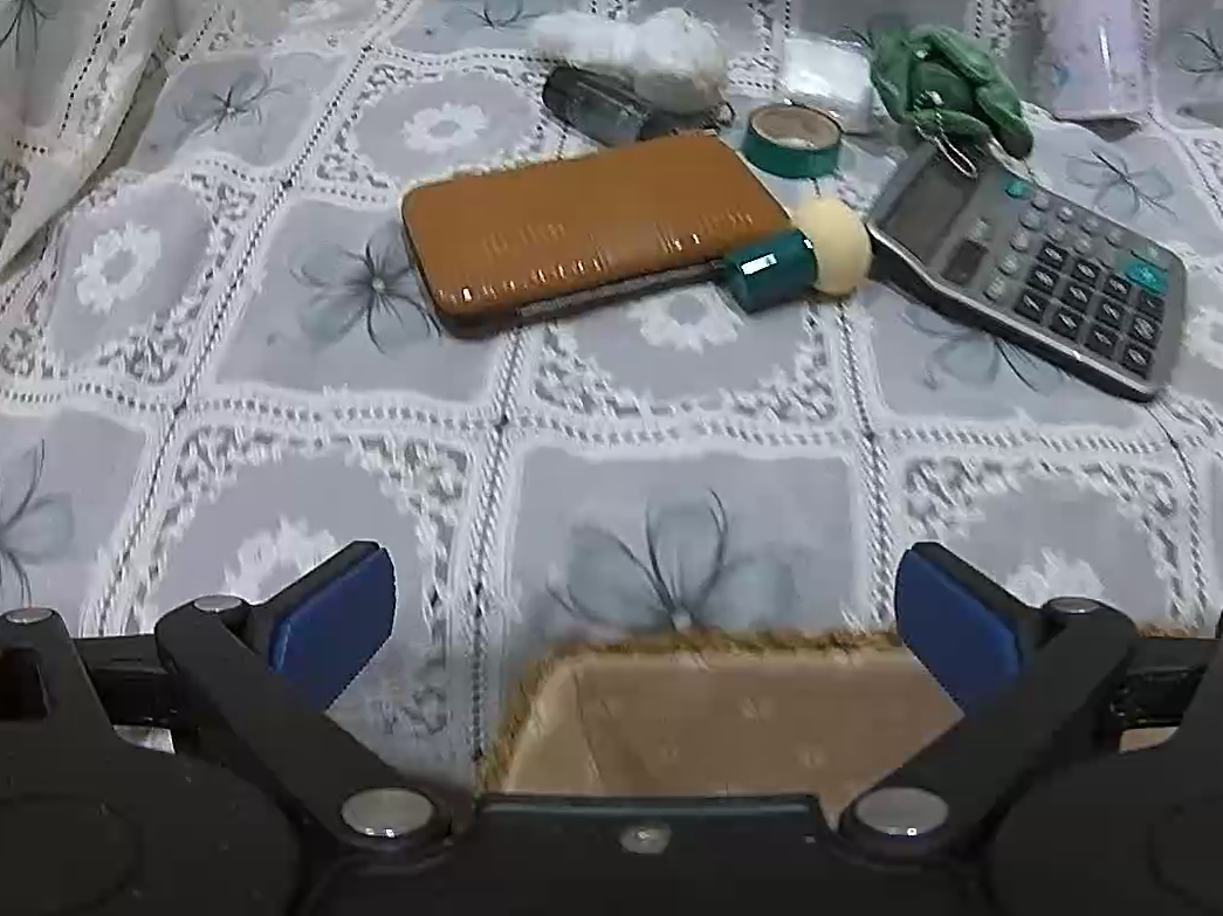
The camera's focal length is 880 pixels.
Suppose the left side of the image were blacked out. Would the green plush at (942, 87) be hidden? No
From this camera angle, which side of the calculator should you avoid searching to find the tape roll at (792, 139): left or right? Right
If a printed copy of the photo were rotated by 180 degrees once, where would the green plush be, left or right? Left
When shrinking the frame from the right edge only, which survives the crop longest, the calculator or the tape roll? The tape roll
